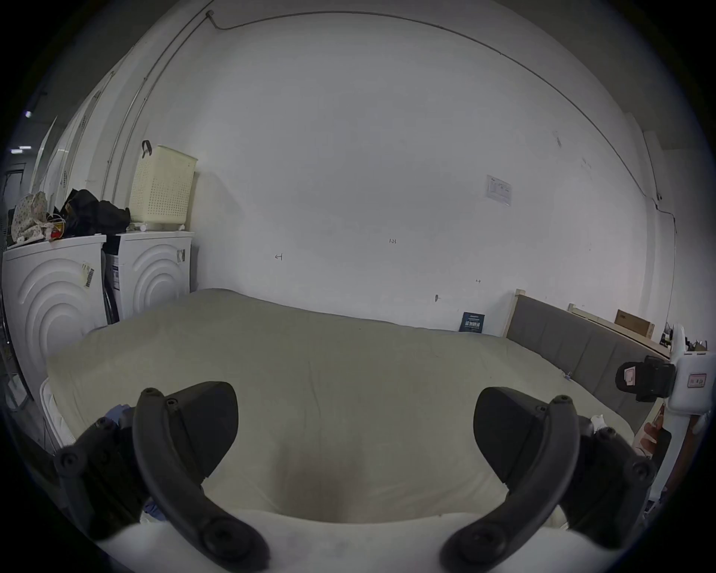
> Along the viewing direction, how far away is pixel column 462, row 282 (cm)?
123.0
> Length of the straight line joining pixel column 297, row 242 and pixel column 438, row 130 (cm)?
113.6
> what depth is pixel column 438, row 130 at
[cm]
103.7
> is pixel column 297, row 242 behind pixel column 392, row 372 depth-wise
yes
> Depth of pixel column 420, row 276 from the viewer (cm)?
121.7
